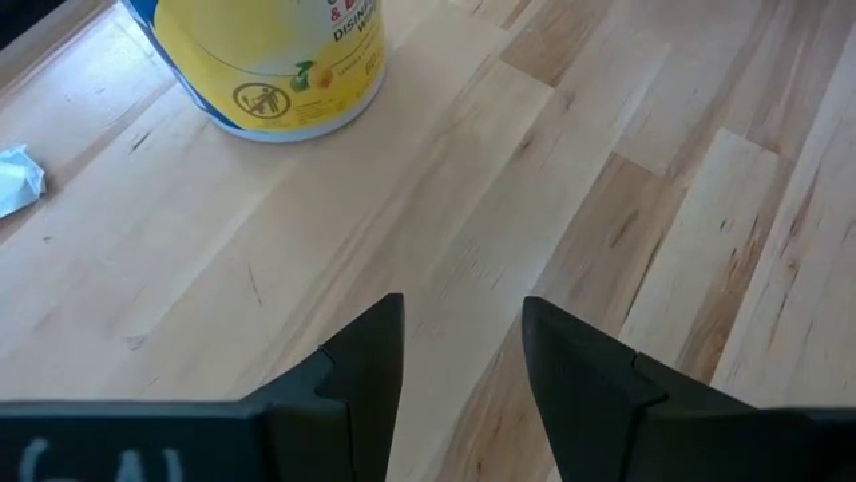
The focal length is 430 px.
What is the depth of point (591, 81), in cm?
24.8
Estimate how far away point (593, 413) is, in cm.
7.2
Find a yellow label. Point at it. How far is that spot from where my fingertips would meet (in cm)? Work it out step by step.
Where the fingertips would meet: pixel (471, 320), depth ≈ 11.0 cm
Yellow label: pixel (268, 67), depth ≈ 17.4 cm
Forward = object depth - fingertip depth = 17.4 - 11.0 = 6.4 cm
Right of the fingertips ≈ -7.6 cm
Down from the fingertips ≈ -9.1 cm
Straight-line distance = sqrt(forward^2 + right^2 + down^2) = sqrt(6.4^2 + (-7.6)^2 + (-9.1)^2) = 13.5 cm
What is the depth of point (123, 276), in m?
0.201
